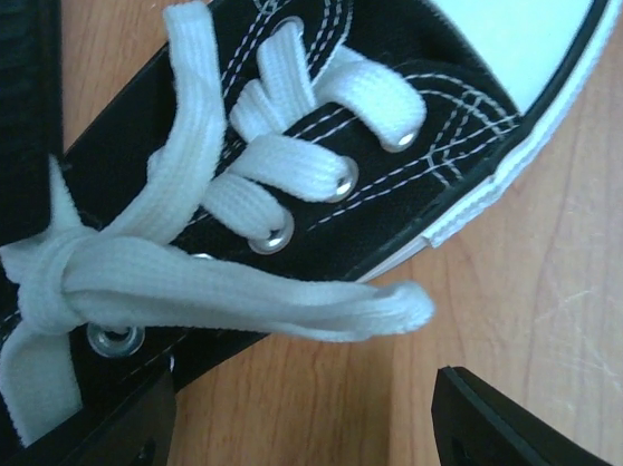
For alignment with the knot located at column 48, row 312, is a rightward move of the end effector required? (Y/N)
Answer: N
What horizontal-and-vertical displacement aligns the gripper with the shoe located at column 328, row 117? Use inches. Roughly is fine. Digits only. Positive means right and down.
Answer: [0, -2]
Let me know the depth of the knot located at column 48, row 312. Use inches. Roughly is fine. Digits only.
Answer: 3
